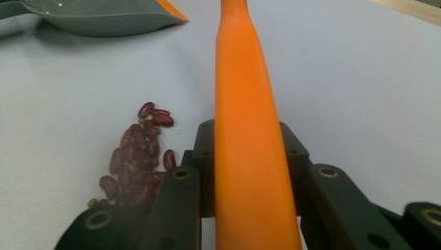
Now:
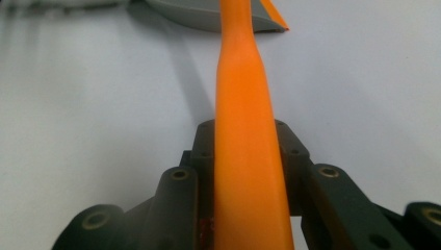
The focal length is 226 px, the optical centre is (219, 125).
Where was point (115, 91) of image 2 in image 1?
[32, 102]
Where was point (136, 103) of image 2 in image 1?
[55, 107]
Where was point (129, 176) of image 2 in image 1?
[56, 165]
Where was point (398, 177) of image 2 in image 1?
[287, 102]
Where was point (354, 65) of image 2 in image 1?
hidden
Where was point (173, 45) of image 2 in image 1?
[85, 54]
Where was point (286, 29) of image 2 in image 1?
[186, 21]
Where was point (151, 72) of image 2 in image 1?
[66, 80]
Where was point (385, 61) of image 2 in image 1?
[267, 27]
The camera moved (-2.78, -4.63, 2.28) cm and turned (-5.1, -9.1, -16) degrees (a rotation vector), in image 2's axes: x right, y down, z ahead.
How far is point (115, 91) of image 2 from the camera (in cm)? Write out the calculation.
In image 1: (32, 102)
Lens distortion: small
With the camera's turn undone = (32, 102) rotated by (5.1, 9.1, 16) degrees = (97, 43)
Shift in y = 43 - 91 = -48 px
Pixels from centre = 43 - 125 = -82 px
Depth = (focal length * move down - pixels from centre * move ahead) / shift = (226 * (-4.63) - (-82) * 2.28) / (-48) = (-1046.38 - (-186.96)) / (-48) = -859.42 / (-48) = 17.9 cm
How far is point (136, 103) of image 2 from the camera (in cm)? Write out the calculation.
In image 1: (55, 107)
Lens distortion: small
With the camera's turn undone = (55, 107) rotated by (5.1, 9.1, 16) degrees = (114, 53)
Shift in y = 53 - 103 = -50 px
Pixels from centre = 53 - 125 = -72 px
Depth = (focal length * move down - pixels from centre * move ahead) / shift = (226 * (-4.63) - (-72) * 2.28) / (-50) = (-1046.38 - (-164.16)) / (-50) = -882.22 / (-50) = 17.6 cm
